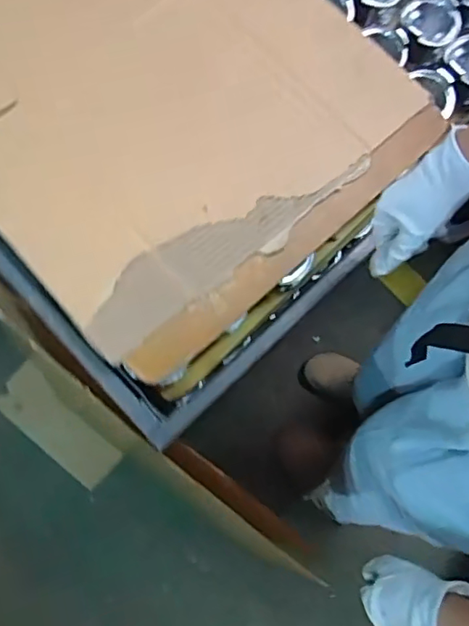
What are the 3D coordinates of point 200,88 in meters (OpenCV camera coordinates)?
(-0.050, -0.326, 0.809)

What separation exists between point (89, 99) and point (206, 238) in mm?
299

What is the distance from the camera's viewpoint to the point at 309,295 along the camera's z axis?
0.683 m

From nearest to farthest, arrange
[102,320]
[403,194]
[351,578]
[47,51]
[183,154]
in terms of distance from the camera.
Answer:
[403,194] → [102,320] → [47,51] → [183,154] → [351,578]

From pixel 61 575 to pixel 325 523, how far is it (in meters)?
0.597

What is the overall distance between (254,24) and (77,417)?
0.869 meters

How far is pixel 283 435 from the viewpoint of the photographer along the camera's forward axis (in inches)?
52.64

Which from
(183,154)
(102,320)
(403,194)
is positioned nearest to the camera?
(403,194)

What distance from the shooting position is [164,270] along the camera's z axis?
65.2cm

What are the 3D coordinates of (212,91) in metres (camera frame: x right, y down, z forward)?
(-0.032, -0.322, 0.814)

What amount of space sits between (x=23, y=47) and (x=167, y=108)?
206mm

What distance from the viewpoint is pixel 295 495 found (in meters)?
1.282

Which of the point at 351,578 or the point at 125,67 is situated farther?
the point at 351,578

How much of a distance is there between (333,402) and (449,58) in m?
0.798

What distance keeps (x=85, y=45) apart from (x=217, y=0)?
0.192 metres

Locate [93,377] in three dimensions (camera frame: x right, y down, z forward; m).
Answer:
(-0.163, 0.074, 0.654)

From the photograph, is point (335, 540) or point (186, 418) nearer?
point (186, 418)

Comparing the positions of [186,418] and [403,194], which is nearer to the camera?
[403,194]

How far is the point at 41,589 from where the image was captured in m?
1.245

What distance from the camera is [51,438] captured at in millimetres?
1231

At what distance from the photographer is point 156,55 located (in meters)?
0.777

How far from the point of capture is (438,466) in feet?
1.738

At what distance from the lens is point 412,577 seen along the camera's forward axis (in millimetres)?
510
